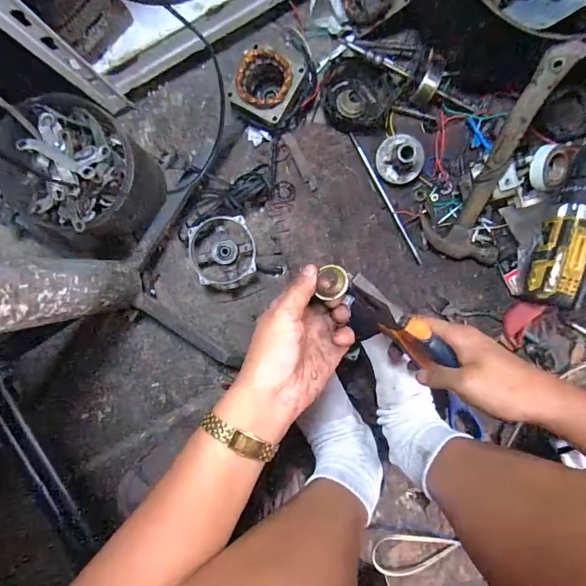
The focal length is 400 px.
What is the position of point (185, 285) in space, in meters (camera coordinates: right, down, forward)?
(-0.147, -0.010, 0.544)

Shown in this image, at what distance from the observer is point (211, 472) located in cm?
27.3

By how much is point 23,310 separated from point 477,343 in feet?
1.154

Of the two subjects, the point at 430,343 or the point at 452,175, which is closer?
the point at 430,343

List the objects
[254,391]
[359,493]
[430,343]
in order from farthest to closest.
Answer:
[359,493] → [430,343] → [254,391]

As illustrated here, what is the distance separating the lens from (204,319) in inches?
21.48

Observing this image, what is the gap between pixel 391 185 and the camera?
505mm

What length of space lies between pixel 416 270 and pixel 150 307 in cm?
34.1

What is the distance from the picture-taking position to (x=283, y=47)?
521 millimetres

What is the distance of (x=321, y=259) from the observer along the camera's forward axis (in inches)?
20.50

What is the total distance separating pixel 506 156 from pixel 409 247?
0.148m

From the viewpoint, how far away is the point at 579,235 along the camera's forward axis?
44.0 centimetres

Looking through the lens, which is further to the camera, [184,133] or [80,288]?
[184,133]

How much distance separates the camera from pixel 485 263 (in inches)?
19.53

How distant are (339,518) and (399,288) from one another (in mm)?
291

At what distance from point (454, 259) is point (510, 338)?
0.125 meters

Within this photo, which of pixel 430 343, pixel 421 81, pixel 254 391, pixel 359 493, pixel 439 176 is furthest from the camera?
pixel 439 176

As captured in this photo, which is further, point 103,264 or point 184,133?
point 184,133

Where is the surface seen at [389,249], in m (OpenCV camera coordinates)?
(0.126, -0.057, 0.519)

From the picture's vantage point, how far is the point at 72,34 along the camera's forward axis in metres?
0.415

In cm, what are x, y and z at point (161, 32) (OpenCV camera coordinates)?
(-15.0, -29.6, 45.2)

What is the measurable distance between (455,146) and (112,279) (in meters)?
0.437

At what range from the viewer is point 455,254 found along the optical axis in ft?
1.623
